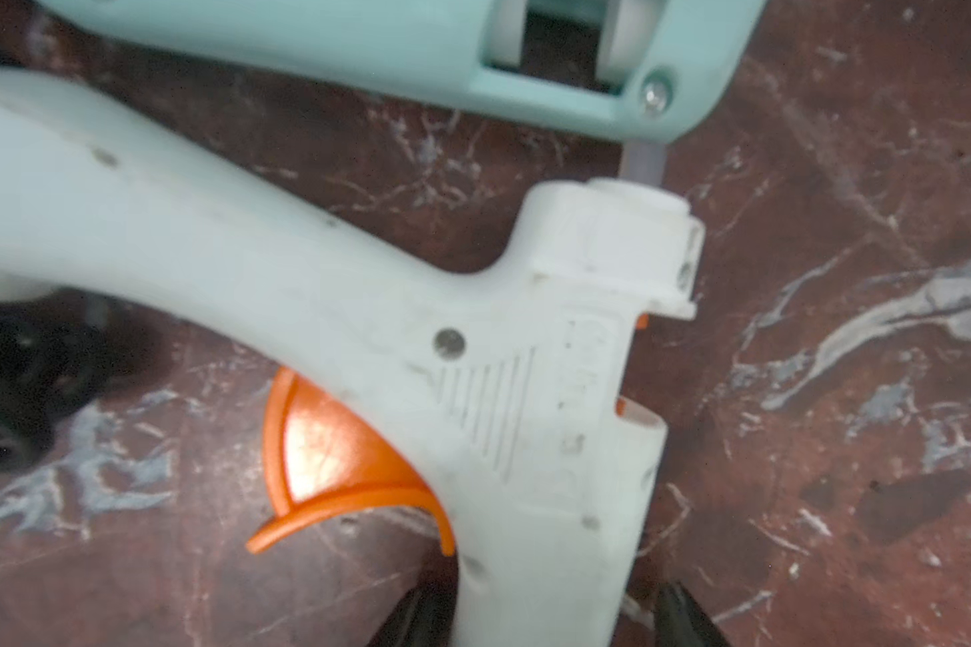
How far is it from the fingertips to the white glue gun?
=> 10.1 cm
